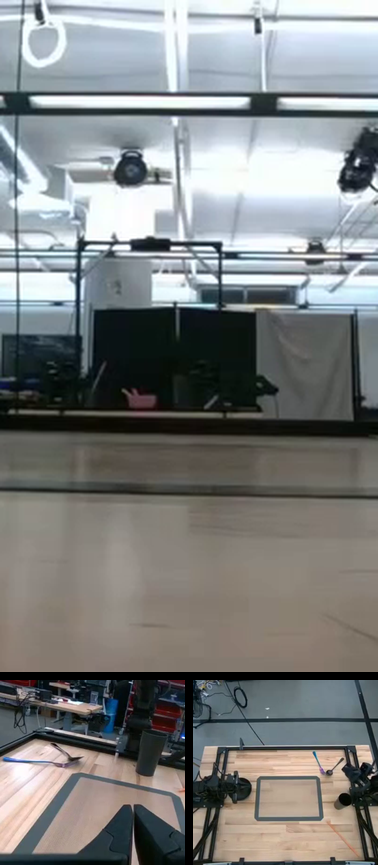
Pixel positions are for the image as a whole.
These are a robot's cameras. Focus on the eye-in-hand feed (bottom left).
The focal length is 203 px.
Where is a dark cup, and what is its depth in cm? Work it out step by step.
Position in the image: (150, 751)
Edges: (143, 775), (156, 730)
Apparent span = √((156 - 143)² + (775 - 730)²) = 47 px
Physical span ≈ 14.8 cm
Distance = focal length · physical span / apparent span = 203 · 14.8 / 47 = 63.9 cm
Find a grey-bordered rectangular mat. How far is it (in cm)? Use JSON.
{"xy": [77, 778], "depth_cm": 53.2}
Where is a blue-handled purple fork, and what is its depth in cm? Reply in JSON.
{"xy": [39, 761], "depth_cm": 57.8}
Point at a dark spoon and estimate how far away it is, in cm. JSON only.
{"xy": [65, 753], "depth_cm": 66.6}
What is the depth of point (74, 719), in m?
2.606
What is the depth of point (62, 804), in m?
0.418
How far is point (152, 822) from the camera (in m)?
0.082
